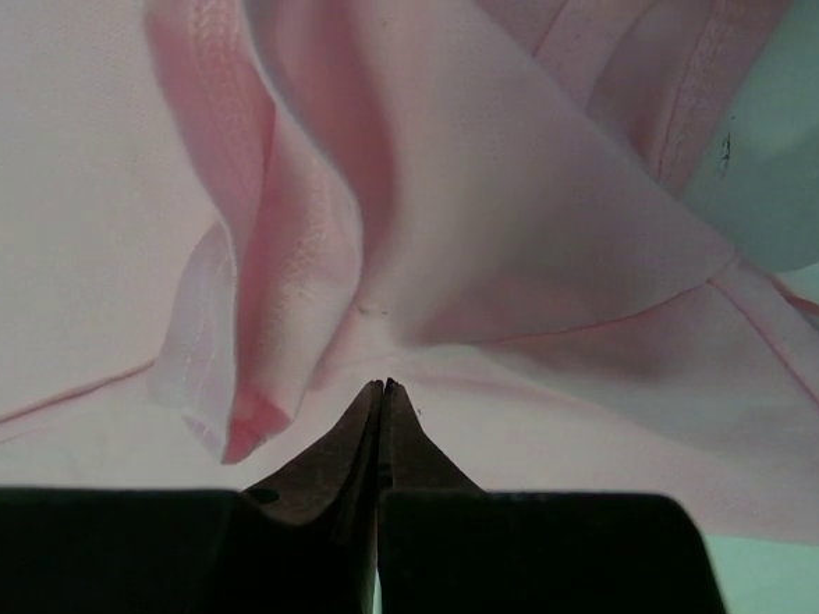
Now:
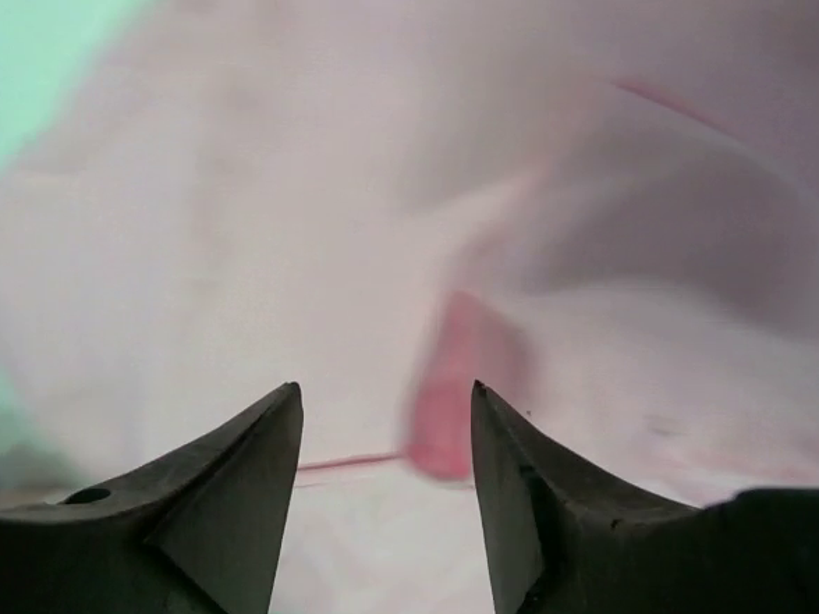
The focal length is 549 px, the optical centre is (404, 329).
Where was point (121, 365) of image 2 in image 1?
out of view
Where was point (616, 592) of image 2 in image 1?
on the gripper
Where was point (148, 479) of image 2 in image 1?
on the gripper
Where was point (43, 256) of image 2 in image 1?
out of view
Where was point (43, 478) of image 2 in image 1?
out of view
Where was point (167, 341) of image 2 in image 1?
out of view
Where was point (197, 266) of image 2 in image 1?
out of view
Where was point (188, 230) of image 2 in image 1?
out of view
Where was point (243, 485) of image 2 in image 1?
on the gripper
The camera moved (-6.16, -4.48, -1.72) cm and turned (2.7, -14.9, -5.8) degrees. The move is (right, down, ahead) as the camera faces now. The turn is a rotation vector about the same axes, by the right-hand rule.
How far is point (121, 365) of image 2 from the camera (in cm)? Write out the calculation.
Match in image 1: out of view, so can't triangulate
Depth by eye ≈ 29.5 cm
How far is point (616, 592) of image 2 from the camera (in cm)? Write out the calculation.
Match in image 1: it moves with the camera, so can't triangulate
Depth by eye ≈ 5.2 cm
